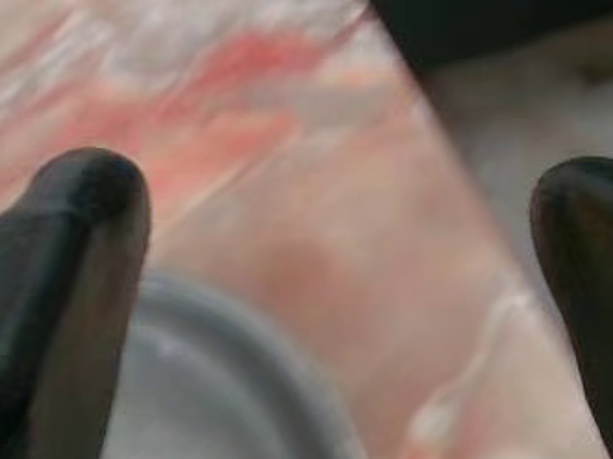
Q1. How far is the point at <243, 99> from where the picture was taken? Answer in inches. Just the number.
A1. 12.9

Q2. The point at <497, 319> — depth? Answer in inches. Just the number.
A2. 8.7

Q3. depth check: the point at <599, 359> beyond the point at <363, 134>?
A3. no

